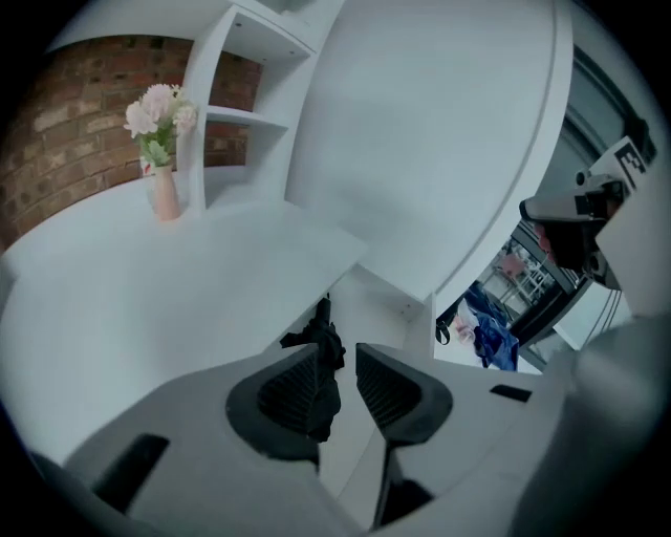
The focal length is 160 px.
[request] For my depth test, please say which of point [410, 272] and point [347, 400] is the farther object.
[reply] point [410, 272]
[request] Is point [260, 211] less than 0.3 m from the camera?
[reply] No
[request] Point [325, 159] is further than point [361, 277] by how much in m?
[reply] 0.234
